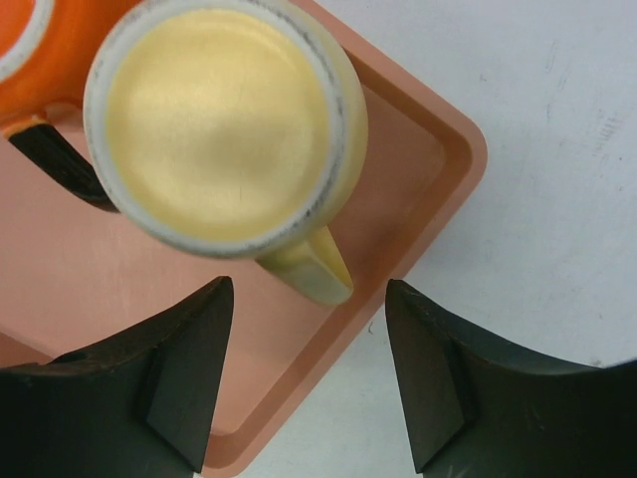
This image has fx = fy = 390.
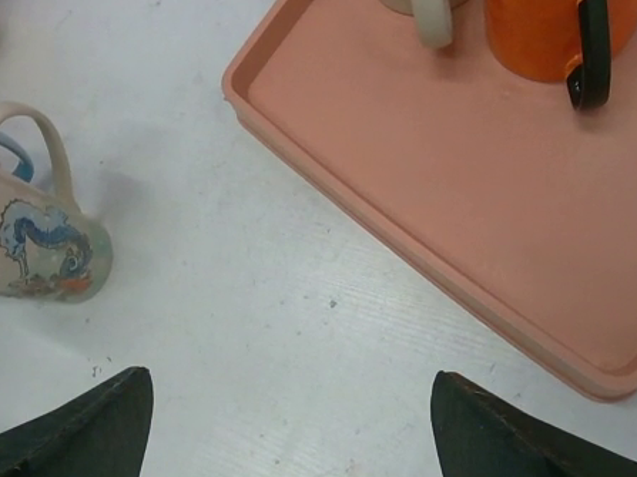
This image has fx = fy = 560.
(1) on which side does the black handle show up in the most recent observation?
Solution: right
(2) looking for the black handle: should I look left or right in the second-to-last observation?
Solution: left
